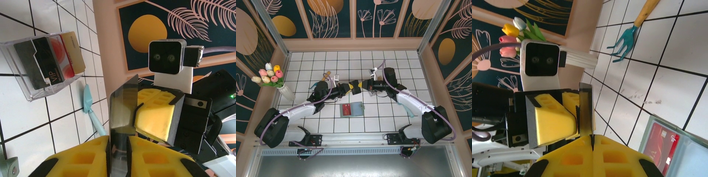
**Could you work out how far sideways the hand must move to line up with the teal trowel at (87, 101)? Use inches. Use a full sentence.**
Seen from the wrist camera, the teal trowel at (87, 101) is offset from the fingertips by 4 inches to the left.

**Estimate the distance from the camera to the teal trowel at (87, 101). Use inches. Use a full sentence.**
In this image, the depth of the teal trowel at (87, 101) is roughly 18 inches.

